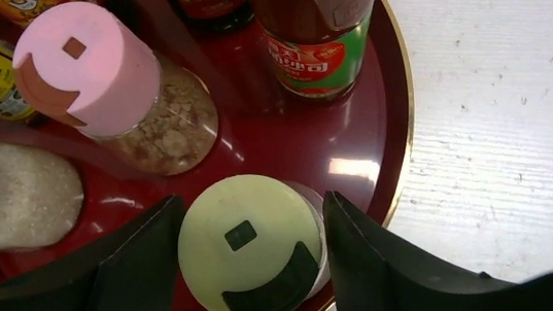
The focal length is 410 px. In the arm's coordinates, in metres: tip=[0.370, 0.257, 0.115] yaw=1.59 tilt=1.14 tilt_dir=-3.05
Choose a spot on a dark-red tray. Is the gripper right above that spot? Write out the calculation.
Dark-red tray: pixel (275, 131)
Where the gripper would land: (252, 202)
Offset right in the picture ≈ -0.003 m
Offset up in the picture ≈ 0.054 m
Picture right, in the arm's axes = (cos(yaw), sin(yaw)) = (cos(1.59), sin(1.59)) = (-0.019, 1.000)
Picture up, in the arm's axes = (-sin(yaw), cos(yaw)) = (-1.000, -0.019)
Move = offset right × picture right + offset up × picture up = -0.003 × (-0.019, 1.000) + 0.054 × (-1.000, -0.019) = (-0.054, -0.004) m
Goal = tip + move = (0.370, 0.257) + (-0.054, -0.004) = (0.316, 0.253) m
Length of the move = √((-0.054)² + (-0.004)²) = 0.054 m
Lined up (within 0.02 m)? 0.054 ≥ 0.02, so no
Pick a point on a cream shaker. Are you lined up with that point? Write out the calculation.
Cream shaker: pixel (249, 244)
Where the gripper would land: (252, 202)
Offset right in the picture ≈ 0.004 m
Offset up in the picture ≈ -0.016 m
Picture right, in the arm's axes = (cos(yaw), sin(yaw)) = (cos(1.59), sin(1.59)) = (-0.019, 1.000)
Picture up, in the arm's axes = (-sin(yaw), cos(yaw)) = (-1.000, -0.019)
Move = offset right × picture right + offset up × picture up = 0.004 × (-0.019, 1.000) + (-0.016) × (-1.000, -0.019) = (0.016, 0.004) m
Goal = tip + move = (0.370, 0.257) + (0.016, 0.004) = (0.386, 0.261) m
Length of the move = √(0.016² + 0.004²) = 0.016 m
Lined up (within 0.02 m)? 0.016 < 0.02, so yes
